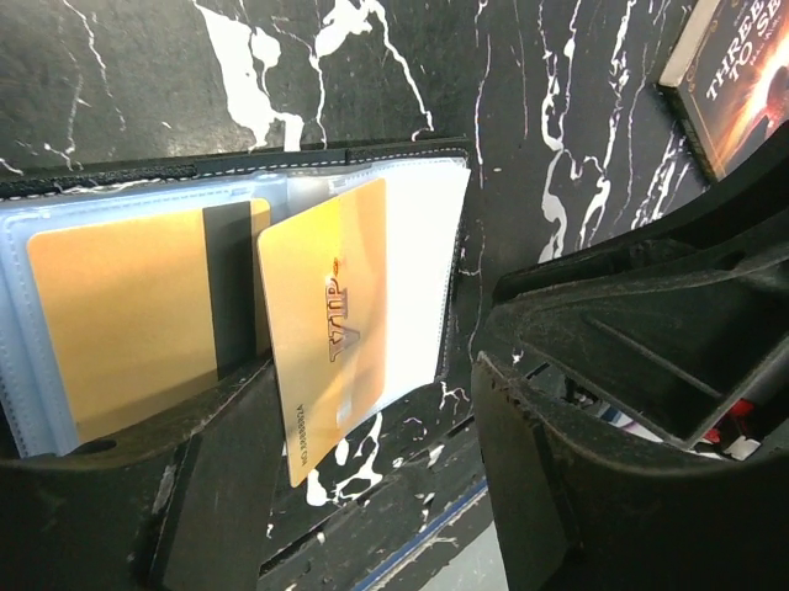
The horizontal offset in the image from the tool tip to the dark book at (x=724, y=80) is 20.3 centimetres to the right.
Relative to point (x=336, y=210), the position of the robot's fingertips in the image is lower.
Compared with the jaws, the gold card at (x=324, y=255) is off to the left.
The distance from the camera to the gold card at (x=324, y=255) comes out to 13.4 centimetres.
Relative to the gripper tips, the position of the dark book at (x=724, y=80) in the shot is higher.
